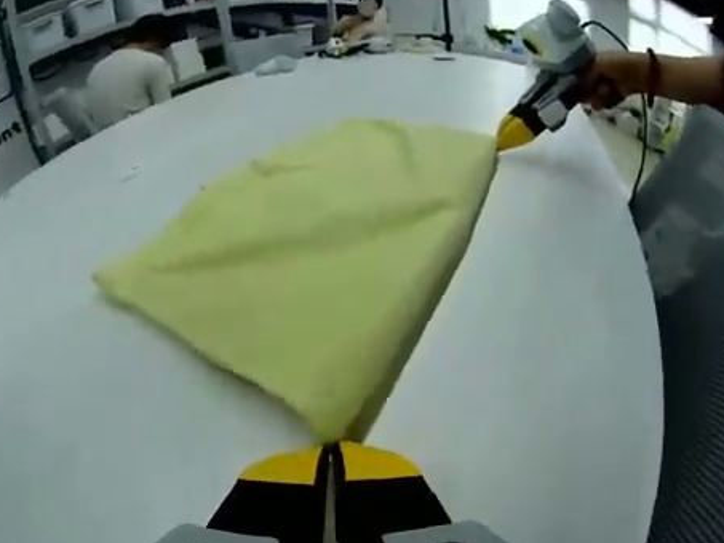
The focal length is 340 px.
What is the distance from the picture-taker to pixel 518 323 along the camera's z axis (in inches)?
7.08

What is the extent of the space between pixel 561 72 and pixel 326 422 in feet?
1.447

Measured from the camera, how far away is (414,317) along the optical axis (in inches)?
7.19

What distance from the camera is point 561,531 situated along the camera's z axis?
0.092m

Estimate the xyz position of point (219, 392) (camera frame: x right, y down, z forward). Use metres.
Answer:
(-0.071, 0.061, 0.152)

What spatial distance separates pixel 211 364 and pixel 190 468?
0.060 m

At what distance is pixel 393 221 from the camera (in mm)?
245

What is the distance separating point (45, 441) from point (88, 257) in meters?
0.208

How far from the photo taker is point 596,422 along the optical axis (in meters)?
0.128

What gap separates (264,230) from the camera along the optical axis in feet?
0.748

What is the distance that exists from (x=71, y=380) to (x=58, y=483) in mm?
74

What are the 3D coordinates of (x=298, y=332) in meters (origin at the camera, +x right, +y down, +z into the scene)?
(-0.031, 0.030, 0.164)

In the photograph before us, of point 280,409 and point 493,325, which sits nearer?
point 280,409

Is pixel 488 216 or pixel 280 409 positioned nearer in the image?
pixel 280 409

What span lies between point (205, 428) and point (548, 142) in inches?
21.78

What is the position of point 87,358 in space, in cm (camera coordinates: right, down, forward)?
(-18.1, 5.6, 16.5)

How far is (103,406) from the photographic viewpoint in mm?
139

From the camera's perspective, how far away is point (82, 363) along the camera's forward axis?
0.531 feet

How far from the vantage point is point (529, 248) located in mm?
234

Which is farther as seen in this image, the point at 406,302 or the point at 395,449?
the point at 406,302

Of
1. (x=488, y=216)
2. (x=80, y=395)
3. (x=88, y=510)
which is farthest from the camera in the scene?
(x=488, y=216)

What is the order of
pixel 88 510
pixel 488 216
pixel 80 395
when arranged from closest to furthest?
pixel 88 510
pixel 80 395
pixel 488 216

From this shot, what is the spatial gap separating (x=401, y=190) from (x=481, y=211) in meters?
0.071
